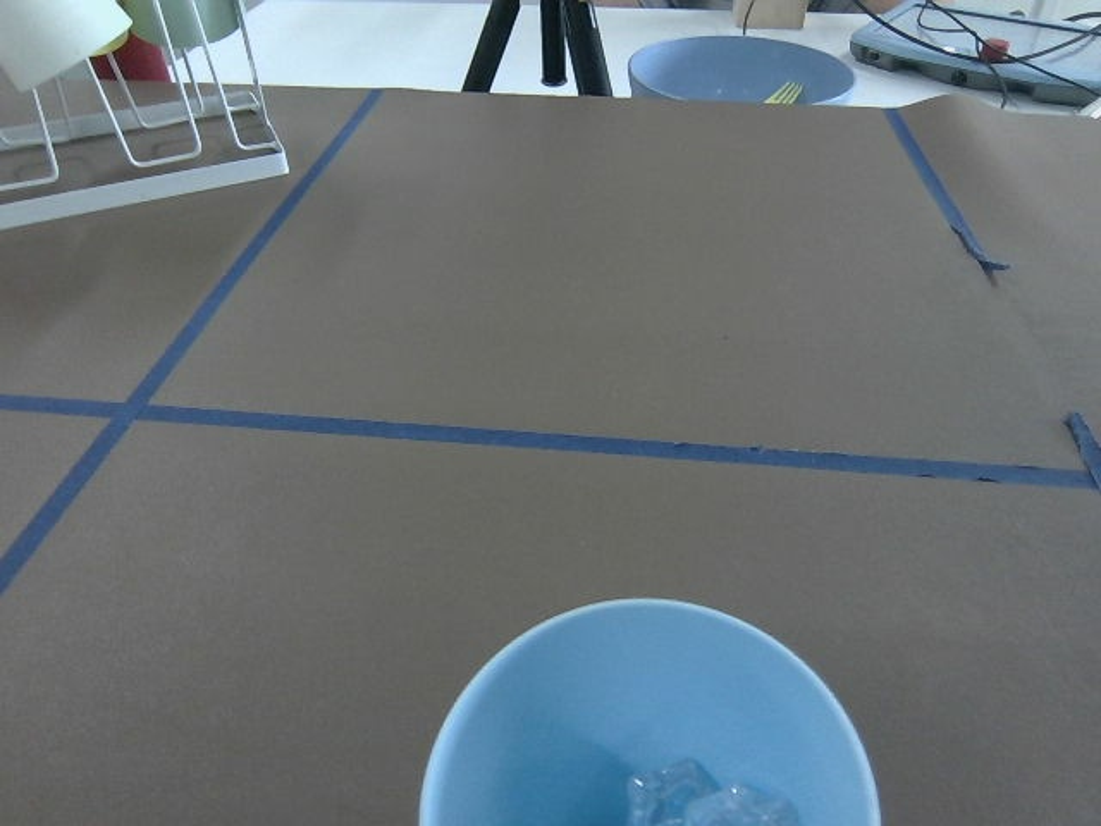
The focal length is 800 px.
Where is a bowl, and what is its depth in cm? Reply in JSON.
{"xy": [616, 689], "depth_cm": 19.7}
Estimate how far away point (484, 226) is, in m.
0.471
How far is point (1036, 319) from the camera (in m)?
0.396
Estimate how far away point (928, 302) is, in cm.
40.7
